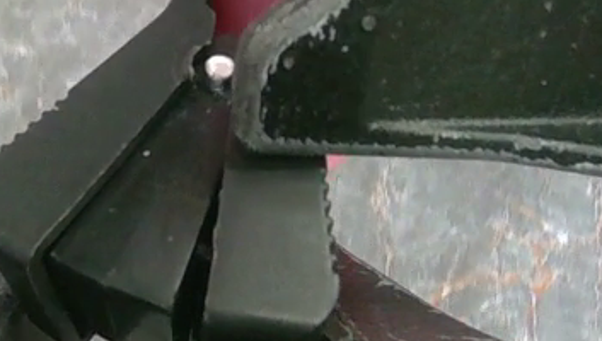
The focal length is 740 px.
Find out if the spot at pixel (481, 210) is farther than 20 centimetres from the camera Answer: yes
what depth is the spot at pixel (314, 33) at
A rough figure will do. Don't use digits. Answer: seven centimetres
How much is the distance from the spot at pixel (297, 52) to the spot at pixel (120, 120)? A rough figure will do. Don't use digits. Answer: three centimetres
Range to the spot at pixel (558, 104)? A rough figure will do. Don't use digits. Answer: eight centimetres
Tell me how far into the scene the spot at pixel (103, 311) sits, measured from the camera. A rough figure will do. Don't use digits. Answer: eight centimetres
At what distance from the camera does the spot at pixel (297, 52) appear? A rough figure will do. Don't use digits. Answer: seven centimetres
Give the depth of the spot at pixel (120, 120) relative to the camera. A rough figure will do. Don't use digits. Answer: eight centimetres
